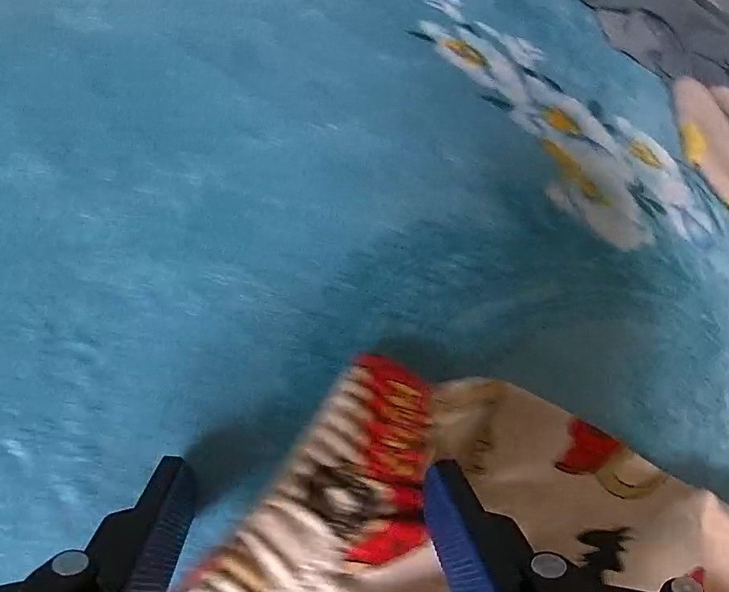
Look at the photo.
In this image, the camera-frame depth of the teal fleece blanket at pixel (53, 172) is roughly 133 millimetres.
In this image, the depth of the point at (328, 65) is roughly 201 millimetres.
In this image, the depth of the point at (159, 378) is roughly 122 millimetres.
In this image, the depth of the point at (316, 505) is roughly 109 millimetres.
